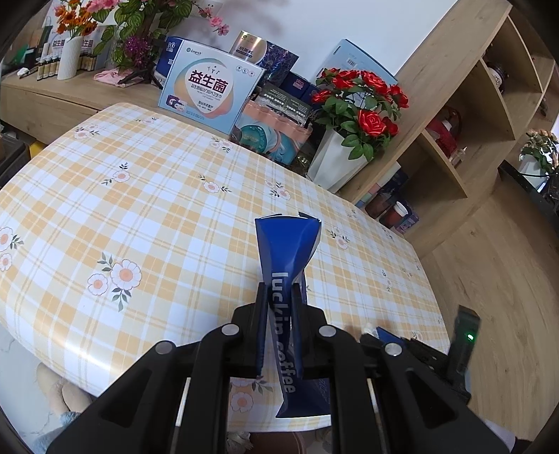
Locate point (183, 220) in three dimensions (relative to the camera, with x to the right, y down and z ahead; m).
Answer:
(-0.142, -0.011, 0.304)

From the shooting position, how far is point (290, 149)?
0.587 meters

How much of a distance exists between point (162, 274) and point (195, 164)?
250 millimetres

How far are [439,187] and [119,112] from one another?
3.973ft

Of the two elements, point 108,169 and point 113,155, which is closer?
point 108,169

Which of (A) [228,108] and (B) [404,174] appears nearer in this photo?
(A) [228,108]

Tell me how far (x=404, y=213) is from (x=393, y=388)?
0.861m

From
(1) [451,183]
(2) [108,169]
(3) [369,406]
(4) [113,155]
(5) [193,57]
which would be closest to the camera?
(3) [369,406]

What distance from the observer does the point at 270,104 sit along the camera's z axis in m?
0.616

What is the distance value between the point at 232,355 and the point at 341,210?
595mm

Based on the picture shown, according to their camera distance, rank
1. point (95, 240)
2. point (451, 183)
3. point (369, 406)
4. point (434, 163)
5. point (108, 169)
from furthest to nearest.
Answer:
1. point (434, 163)
2. point (451, 183)
3. point (108, 169)
4. point (95, 240)
5. point (369, 406)

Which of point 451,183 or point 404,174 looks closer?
point 451,183

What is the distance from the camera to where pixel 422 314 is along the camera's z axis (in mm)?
509

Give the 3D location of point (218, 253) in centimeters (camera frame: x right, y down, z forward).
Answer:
(-8.7, 3.7, 30.0)

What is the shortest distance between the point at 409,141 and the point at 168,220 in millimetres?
648

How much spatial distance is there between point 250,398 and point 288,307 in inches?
6.80

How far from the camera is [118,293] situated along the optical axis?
0.186 m

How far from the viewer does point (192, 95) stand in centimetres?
53.6

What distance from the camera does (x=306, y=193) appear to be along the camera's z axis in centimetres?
56.8

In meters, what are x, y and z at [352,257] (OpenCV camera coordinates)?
(0.171, 0.070, 0.488)

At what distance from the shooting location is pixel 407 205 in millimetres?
883

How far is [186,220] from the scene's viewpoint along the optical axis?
306 millimetres

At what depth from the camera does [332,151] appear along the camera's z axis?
0.615 metres
